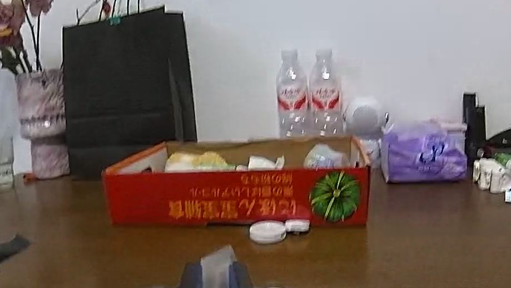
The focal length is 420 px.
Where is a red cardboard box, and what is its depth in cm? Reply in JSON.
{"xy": [140, 194], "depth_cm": 50.5}
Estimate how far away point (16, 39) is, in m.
0.748
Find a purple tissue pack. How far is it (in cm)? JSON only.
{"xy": [415, 151], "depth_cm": 60.1}
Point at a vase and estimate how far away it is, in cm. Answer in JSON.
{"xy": [39, 91], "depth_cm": 82.0}
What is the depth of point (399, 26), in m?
0.722
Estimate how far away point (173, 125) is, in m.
0.760
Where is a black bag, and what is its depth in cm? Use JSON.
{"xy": [125, 68], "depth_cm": 76.7}
